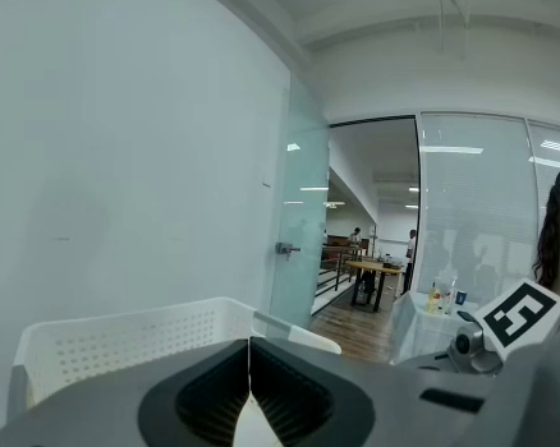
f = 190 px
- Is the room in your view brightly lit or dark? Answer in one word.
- Bright
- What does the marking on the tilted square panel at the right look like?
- It is a blocky black-and-white pattern, like a fiducial marker, with a white border.
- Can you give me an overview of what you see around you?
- You are in a white-walled indoor space, with a white perforated plastic basket close by and a pair of dark gripper fingers at the bottom of your view. A glass door stands open to another room with a wooden floor, tables and people in the distance. On the right there are glass panels, a table with small items on it, and a black-and-white square marker near someone with long dark hair.
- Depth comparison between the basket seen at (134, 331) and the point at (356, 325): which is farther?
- The point at (356, 325).
